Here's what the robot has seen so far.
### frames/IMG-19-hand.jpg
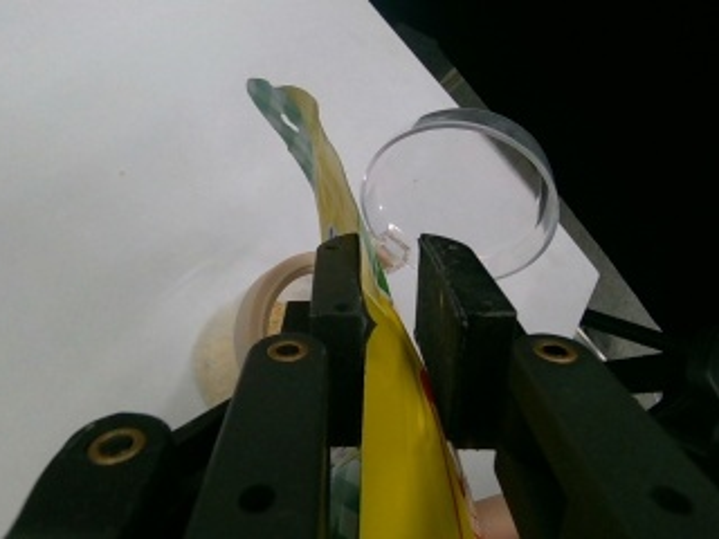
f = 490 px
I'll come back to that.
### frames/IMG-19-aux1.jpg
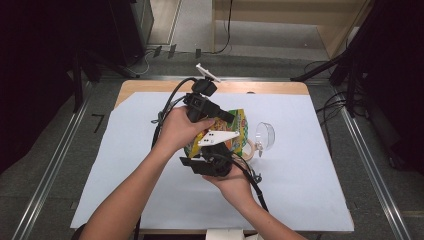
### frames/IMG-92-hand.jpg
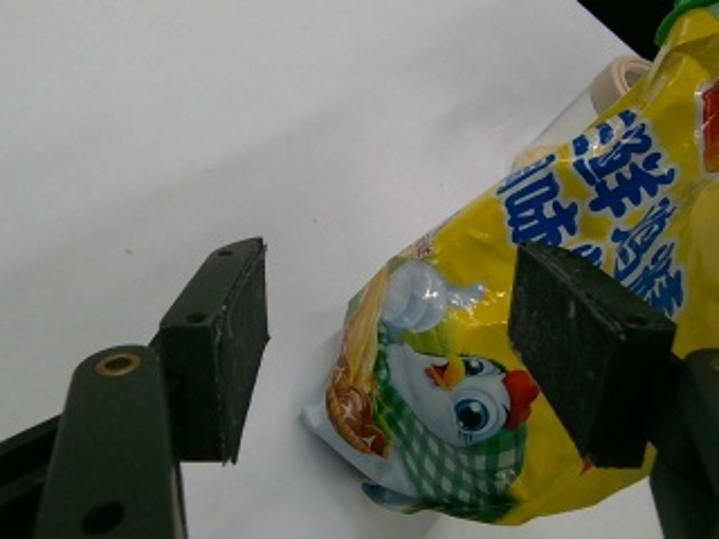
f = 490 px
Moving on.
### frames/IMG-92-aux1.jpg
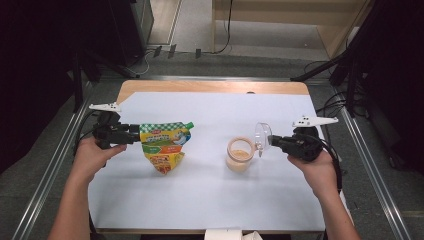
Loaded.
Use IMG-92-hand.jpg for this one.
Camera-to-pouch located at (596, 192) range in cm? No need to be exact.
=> 14
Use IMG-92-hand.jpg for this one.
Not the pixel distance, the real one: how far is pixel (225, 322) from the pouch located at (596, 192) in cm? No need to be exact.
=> 11
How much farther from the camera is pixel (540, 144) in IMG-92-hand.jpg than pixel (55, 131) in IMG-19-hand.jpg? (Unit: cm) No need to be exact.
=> 7
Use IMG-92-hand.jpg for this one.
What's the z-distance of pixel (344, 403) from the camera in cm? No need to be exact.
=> 18
